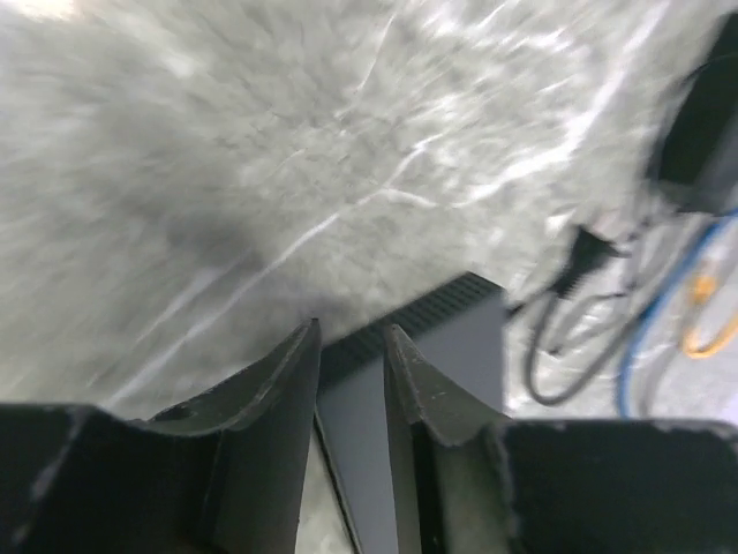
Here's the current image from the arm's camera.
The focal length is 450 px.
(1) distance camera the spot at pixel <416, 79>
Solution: Depth: 16.9 centimeters.
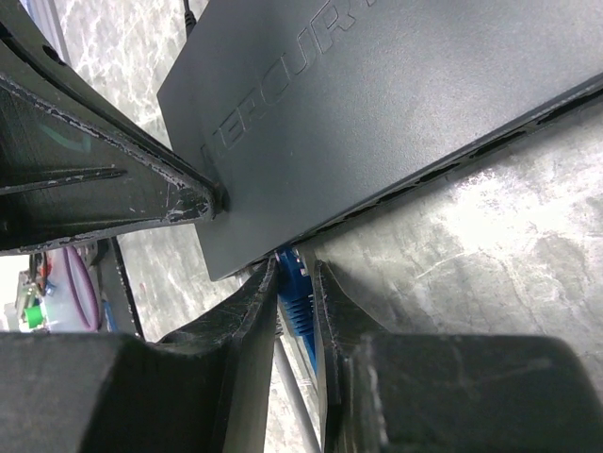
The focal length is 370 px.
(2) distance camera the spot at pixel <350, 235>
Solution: Depth: 14.0 centimeters.
